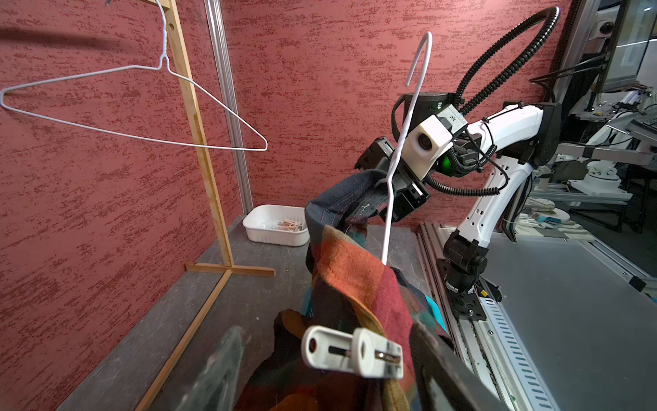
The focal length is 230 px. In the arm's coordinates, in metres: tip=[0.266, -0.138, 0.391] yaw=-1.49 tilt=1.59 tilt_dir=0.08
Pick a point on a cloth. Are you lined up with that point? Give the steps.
Cloth: pixel (361, 294)
Going straight down, the gripper lands: below the image
Gap right in the image ≈ 0.017 m
Gap up in the image ≈ 0.020 m
Image right, in the arm's axes = (cos(yaw), sin(yaw)) = (cos(-1.49), sin(-1.49)) = (0.081, -0.997)
Image up, in the arm's axes = (-sin(yaw), cos(yaw)) = (0.997, 0.081)
Move = gap right × image right + gap up × image up = 0.017 × (0.081, -0.997) + 0.020 × (0.997, 0.081) = (0.021, -0.015) m
Target = tip + move = (0.266, -0.138) + (0.021, -0.015) = (0.287, -0.153) m
Length of the move = √(0.021² + (-0.015)²) = 0.026 m
Lined up (within 0.02 m)? 0.026 ≥ 0.02, so no
